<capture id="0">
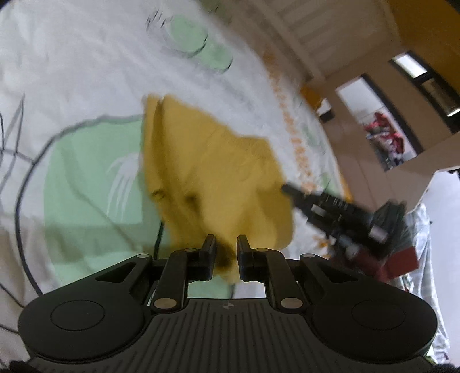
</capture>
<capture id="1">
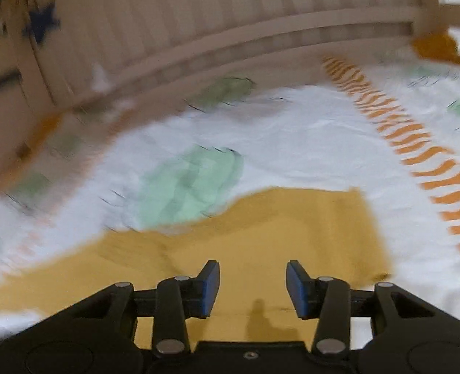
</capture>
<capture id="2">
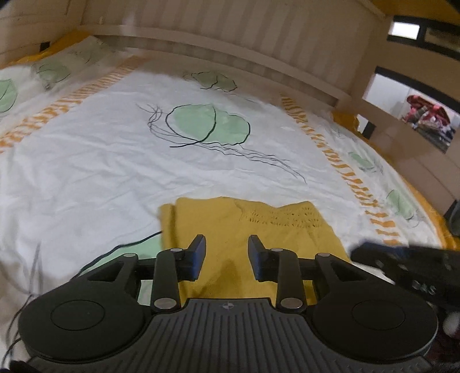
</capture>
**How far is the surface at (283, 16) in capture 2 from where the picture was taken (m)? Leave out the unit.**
0.918

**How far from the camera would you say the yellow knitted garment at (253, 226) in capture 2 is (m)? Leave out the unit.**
0.249

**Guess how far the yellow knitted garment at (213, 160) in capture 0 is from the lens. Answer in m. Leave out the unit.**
0.252

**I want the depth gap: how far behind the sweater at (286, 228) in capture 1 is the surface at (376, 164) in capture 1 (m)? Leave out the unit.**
0.055

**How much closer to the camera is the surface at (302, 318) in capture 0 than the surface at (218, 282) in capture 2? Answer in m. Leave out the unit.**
0.126

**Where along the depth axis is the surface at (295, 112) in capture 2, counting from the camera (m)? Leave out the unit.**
0.970

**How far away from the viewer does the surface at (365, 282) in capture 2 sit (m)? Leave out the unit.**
0.064

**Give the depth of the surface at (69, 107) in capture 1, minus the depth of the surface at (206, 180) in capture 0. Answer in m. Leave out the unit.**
0.945

